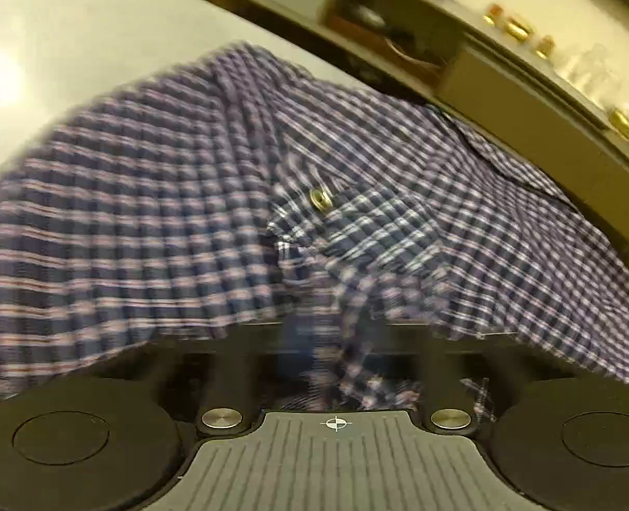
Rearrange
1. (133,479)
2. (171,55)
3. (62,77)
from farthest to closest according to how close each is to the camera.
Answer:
1. (171,55)
2. (62,77)
3. (133,479)

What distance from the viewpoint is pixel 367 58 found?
1.183 m

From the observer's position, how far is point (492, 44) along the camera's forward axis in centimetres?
98.0

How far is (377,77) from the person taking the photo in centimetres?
136.0

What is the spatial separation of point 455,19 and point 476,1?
31.2cm

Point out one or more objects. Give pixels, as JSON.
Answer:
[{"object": "brass snap button", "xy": [320, 198]}]

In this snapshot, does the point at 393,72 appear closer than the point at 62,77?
No

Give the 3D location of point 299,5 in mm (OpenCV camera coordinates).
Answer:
(-68, -902, 1204)

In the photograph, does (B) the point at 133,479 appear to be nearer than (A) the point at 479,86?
Yes

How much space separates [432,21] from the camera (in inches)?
47.22

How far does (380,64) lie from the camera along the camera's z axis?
1.179 meters

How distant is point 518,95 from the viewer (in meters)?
0.986

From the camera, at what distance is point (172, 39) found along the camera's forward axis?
1.105 ft

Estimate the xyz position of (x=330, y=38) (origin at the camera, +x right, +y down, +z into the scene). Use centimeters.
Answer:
(4.7, -75.7, 121.0)

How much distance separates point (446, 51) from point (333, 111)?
1214 mm

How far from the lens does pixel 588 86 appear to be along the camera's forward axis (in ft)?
3.340

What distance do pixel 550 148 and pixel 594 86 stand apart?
353 mm

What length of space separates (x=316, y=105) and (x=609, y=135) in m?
1.162
